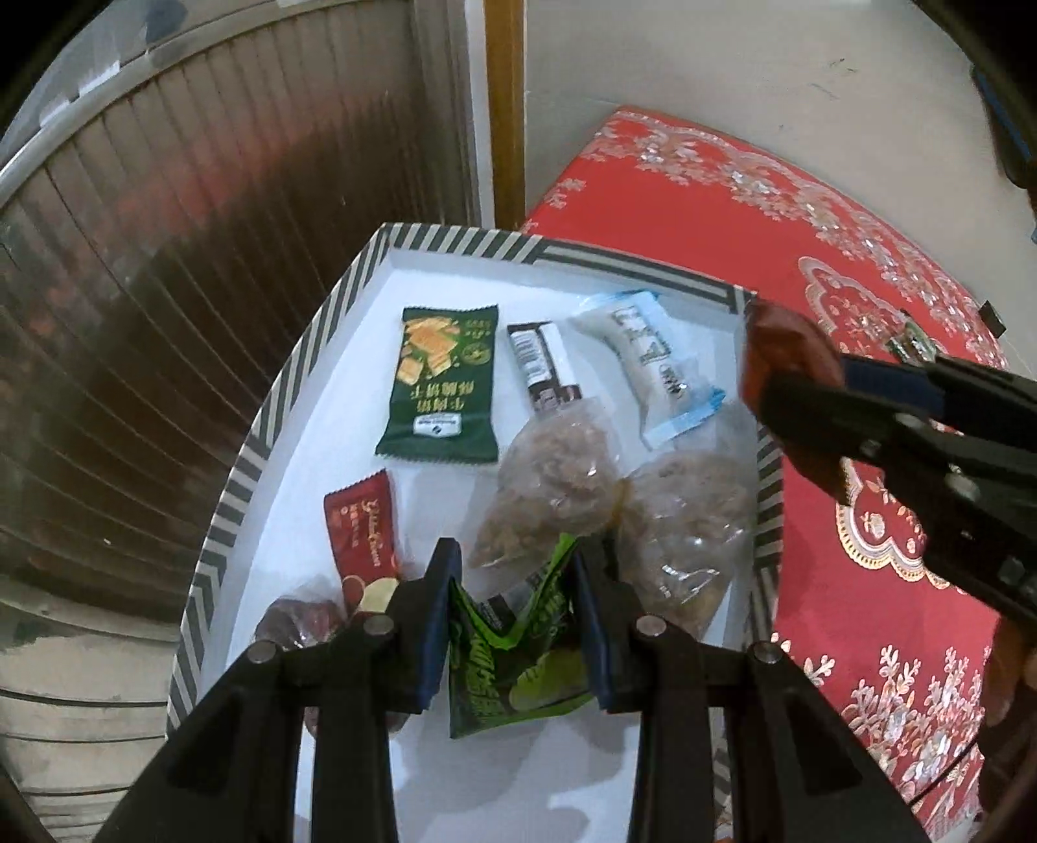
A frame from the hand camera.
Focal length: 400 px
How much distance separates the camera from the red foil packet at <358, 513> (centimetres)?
16.1 centimetres.

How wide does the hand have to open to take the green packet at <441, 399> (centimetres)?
4.8 centimetres.

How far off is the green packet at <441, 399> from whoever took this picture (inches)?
7.0 inches.

